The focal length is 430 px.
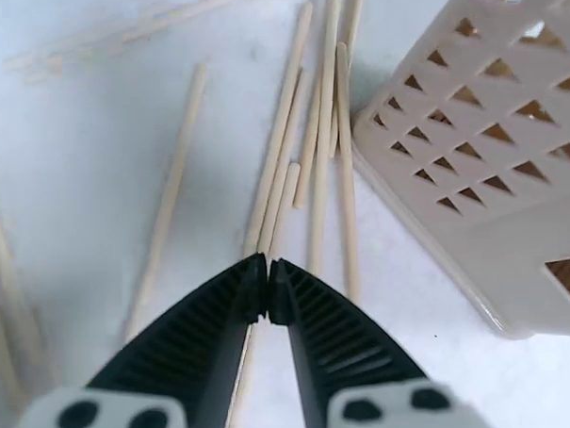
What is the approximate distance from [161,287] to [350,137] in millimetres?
118

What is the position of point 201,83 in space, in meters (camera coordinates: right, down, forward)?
(-0.042, -0.066, 0.215)

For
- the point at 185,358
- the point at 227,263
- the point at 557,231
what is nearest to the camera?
the point at 185,358

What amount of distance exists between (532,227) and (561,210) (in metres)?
0.02

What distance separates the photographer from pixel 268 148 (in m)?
0.21

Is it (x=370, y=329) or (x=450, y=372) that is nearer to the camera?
(x=370, y=329)

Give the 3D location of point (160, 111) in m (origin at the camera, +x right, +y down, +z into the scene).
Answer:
(-0.060, -0.049, 0.206)

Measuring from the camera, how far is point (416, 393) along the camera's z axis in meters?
0.08

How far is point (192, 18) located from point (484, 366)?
8.98 inches

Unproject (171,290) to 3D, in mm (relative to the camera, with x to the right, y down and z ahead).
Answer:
(-49, 34, 188)

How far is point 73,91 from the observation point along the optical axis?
0.20 meters

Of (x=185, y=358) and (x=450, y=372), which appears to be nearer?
(x=185, y=358)

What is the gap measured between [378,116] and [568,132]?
82 mm

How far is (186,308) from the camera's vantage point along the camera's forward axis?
0.11 metres

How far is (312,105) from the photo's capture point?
0.22m

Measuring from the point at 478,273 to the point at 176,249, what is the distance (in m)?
0.14

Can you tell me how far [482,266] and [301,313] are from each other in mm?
122

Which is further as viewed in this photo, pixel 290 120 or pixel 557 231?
pixel 290 120

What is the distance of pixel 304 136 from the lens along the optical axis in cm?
21.8

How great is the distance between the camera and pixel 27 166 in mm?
187

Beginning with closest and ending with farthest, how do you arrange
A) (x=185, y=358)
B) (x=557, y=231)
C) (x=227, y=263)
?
(x=185, y=358), (x=557, y=231), (x=227, y=263)

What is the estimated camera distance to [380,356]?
0.299 feet

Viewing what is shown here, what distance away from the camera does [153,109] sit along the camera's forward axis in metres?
0.21
